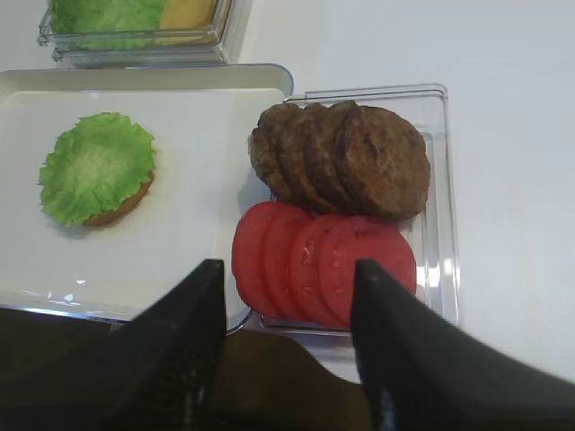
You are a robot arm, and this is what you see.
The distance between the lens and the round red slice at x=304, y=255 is 30.9cm.
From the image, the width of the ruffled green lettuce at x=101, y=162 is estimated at 11.6cm.
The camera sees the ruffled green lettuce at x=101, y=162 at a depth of 41.8cm.
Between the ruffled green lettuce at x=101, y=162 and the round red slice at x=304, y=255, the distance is 23.0cm.
